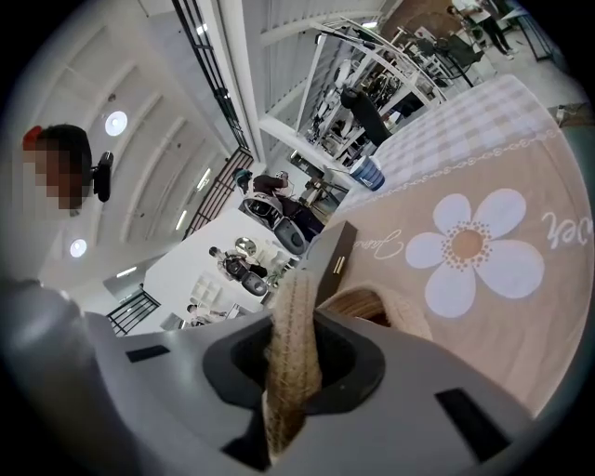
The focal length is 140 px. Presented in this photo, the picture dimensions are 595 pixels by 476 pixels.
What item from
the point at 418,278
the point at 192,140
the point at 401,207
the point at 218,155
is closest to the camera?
the point at 418,278

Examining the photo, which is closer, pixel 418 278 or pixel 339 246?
pixel 418 278

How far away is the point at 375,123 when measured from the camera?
868mm

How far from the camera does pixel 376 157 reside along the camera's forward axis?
0.524 meters

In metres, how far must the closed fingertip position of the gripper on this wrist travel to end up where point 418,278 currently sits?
0.169

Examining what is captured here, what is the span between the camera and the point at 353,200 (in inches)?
19.65

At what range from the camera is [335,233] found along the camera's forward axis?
355 millimetres

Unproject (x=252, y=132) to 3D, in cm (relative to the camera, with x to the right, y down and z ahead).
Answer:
(-106.3, -248.0, 268.9)

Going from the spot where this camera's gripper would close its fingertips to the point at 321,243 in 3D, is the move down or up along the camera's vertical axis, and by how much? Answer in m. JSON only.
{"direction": "up", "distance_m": 0.045}

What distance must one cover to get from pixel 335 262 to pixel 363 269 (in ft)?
0.205

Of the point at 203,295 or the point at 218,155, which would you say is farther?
the point at 218,155

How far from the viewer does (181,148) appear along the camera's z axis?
4089 mm

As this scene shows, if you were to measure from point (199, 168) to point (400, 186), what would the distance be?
8434mm

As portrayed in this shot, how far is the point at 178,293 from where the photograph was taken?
2.940 metres

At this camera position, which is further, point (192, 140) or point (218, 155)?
point (218, 155)

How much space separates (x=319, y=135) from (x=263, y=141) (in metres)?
1.862

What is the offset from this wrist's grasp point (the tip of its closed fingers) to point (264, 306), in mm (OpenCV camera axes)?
(-898, 1692, 3373)

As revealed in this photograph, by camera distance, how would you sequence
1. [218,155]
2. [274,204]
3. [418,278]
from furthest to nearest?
[218,155] → [274,204] → [418,278]

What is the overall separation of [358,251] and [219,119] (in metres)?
7.174

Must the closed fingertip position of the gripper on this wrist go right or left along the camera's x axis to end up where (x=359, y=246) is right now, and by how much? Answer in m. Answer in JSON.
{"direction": "right", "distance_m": 0.147}

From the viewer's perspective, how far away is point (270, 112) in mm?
2559

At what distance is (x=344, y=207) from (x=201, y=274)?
153.86 inches

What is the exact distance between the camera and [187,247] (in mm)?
3115

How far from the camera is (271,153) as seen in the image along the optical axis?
4533 millimetres

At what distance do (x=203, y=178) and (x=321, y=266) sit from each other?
8.450 m

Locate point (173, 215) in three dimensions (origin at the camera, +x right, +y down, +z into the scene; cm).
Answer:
(-651.4, -131.2, 585.7)

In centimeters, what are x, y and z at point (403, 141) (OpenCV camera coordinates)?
(37.1, -35.2, 37.3)
